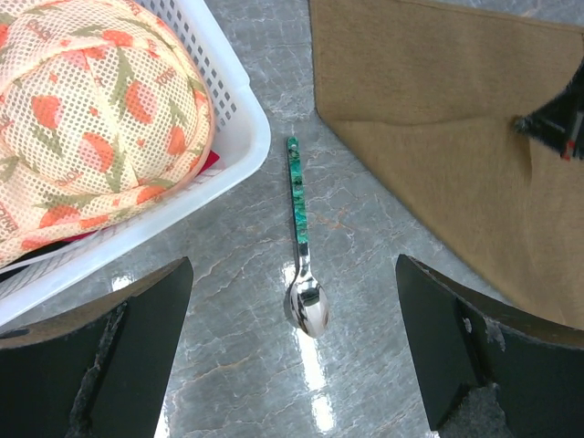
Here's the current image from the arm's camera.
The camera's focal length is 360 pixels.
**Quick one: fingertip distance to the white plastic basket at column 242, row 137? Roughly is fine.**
17 cm

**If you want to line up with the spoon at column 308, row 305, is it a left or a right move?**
Right

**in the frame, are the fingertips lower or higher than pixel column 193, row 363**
Higher

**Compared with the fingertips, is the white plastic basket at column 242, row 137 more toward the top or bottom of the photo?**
Top

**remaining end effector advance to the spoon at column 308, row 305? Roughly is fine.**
8 cm

